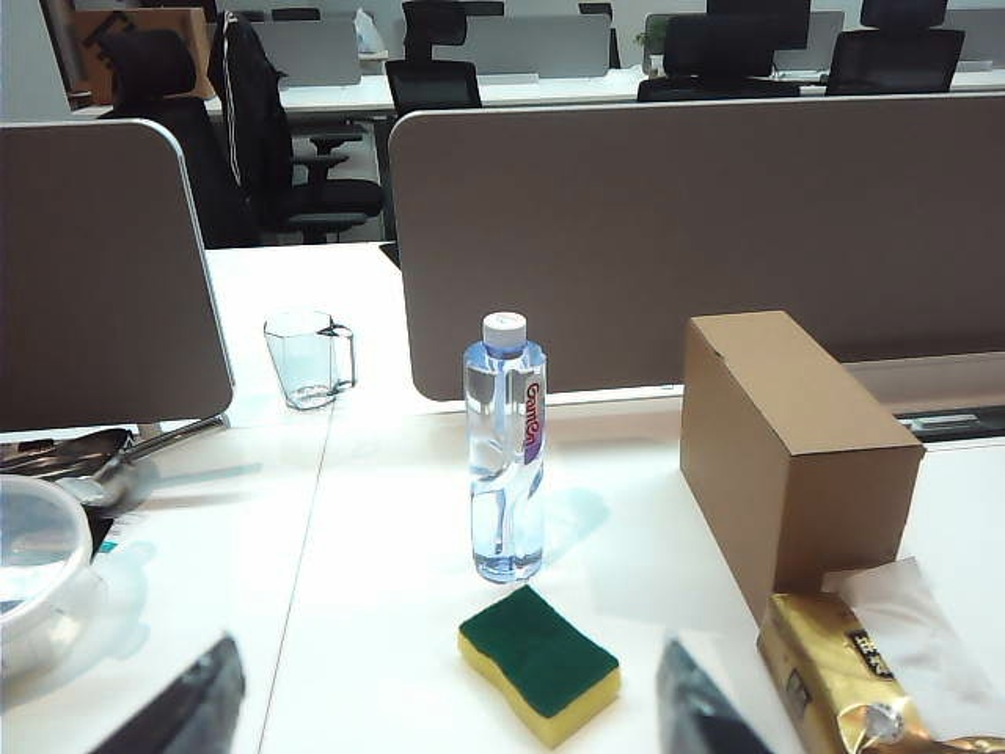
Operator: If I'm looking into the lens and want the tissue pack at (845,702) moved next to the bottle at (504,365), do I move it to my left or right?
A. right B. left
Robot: A
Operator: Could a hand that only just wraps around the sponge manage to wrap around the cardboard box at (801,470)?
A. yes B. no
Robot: B
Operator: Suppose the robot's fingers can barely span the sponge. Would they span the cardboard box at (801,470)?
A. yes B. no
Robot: B
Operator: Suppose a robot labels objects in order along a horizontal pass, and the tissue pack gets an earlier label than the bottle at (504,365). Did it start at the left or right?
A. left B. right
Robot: B
